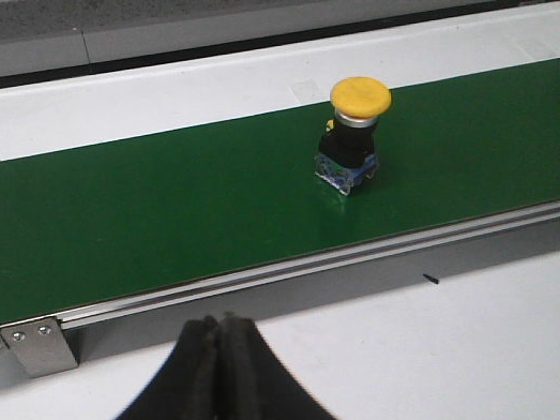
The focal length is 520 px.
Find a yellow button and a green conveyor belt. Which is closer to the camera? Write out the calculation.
Yellow button: at (361, 96), depth ≈ 32.6 cm
Green conveyor belt: at (6, 241), depth ≈ 36.1 cm
Compare the depths: 32.6 < 36.1
Closer: yellow button
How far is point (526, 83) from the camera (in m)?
0.451
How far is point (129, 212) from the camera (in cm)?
37.5
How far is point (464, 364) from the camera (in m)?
0.370
